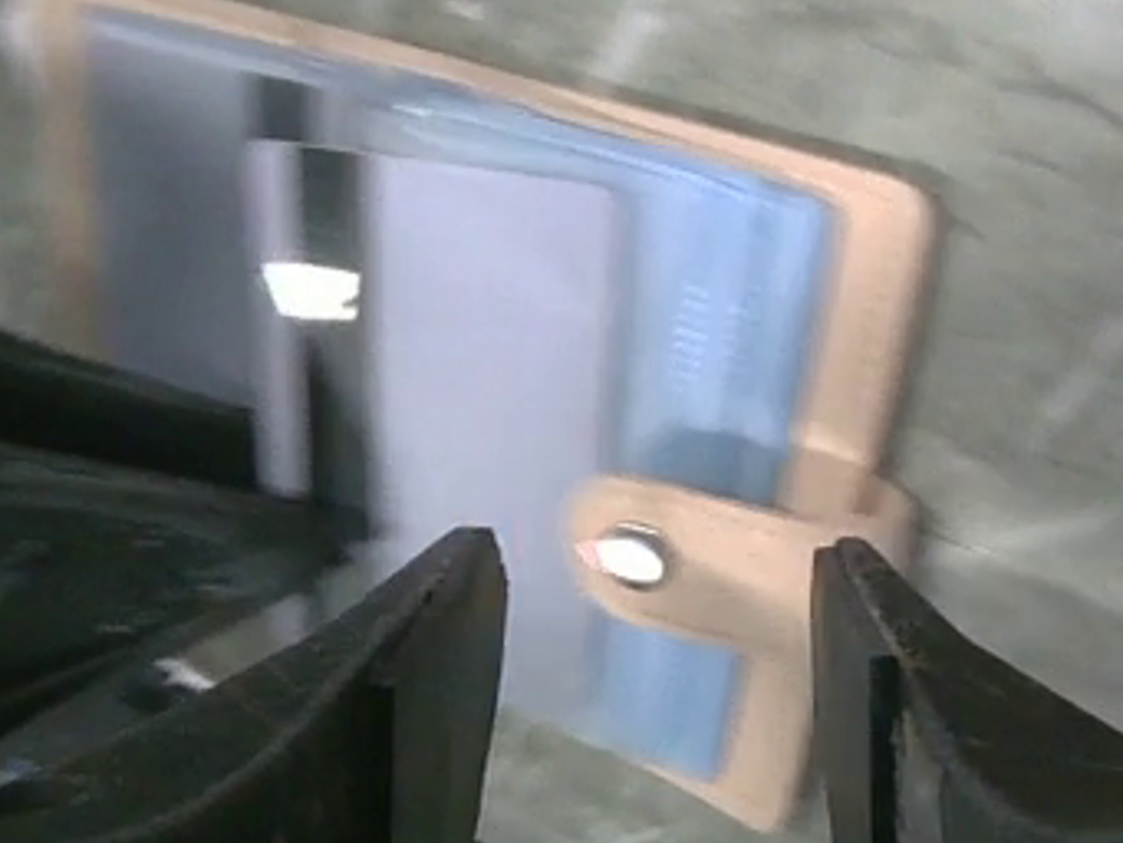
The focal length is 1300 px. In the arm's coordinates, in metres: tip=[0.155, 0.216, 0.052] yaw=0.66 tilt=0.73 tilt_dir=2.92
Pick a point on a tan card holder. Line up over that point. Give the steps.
Tan card holder: at (736, 591)
Where the gripper would land: (822, 437)
Gap right in the image ~ -0.009 m
Gap up in the image ~ -0.022 m
Image right, in the arm's axes = (cos(yaw), sin(yaw)) = (cos(0.66), sin(0.66)) = (0.790, 0.613)
Image up, in the arm's axes = (-sin(yaw), cos(yaw)) = (-0.613, 0.790)
Move = gap right * image right + gap up * image up = -0.009 * (0.790, 0.613) + (-0.022) * (-0.613, 0.790) = (0.006, -0.023) m
Goal = tip + move = (0.155, 0.216) + (0.006, -0.023) = (0.161, 0.193) m
Distance to move = sqrt(0.006**2 + (-0.023)**2) = 0.024 m
Lined up before the move (within 0.02 m)? 0.024 >= 0.02, so no
